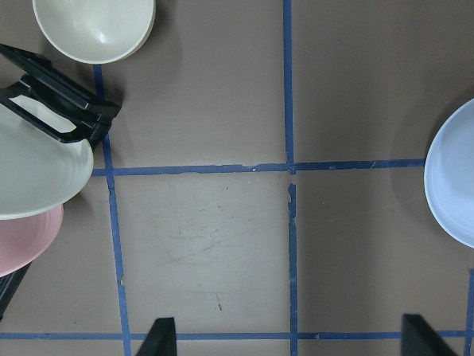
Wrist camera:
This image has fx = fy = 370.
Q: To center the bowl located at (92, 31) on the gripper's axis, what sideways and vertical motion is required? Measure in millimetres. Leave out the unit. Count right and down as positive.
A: -217, -221
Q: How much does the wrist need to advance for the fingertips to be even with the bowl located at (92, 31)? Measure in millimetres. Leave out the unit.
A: 318
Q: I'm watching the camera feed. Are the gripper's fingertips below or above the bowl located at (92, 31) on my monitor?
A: below
